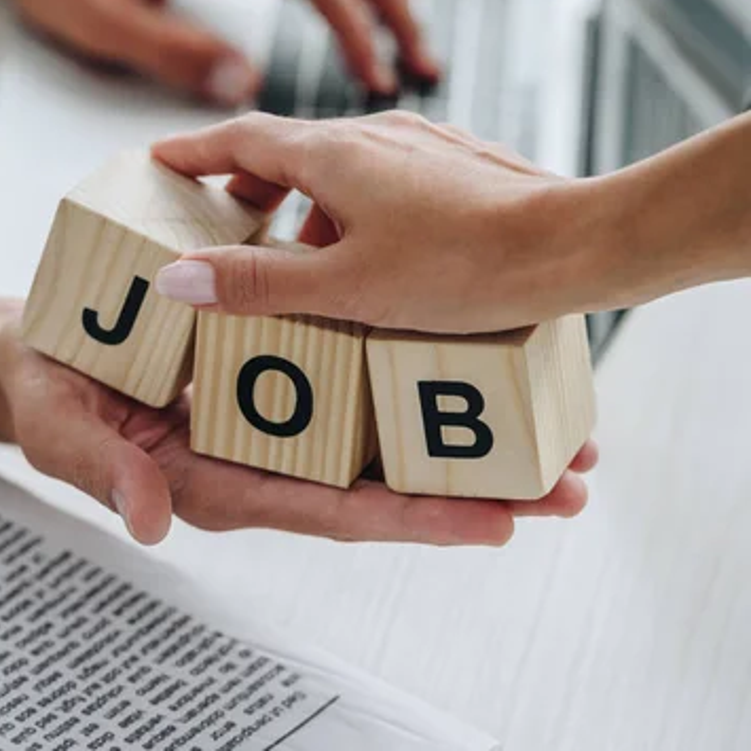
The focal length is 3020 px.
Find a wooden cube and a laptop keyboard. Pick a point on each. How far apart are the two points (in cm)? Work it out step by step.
Wooden cube: pixel (121, 273), depth ≈ 87.8 cm
Laptop keyboard: pixel (458, 39), depth ≈ 120.1 cm
Offset across the image ≈ 13.5 cm
Depth offset = 120.1 − 87.8 = 32.3 cm
Total distance = √(offset across the image² + depth offset²) = √(13.5² + 32.3²) = 35.0 cm
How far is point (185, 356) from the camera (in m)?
0.887
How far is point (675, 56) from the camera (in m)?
1.135
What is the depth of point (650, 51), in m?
1.156
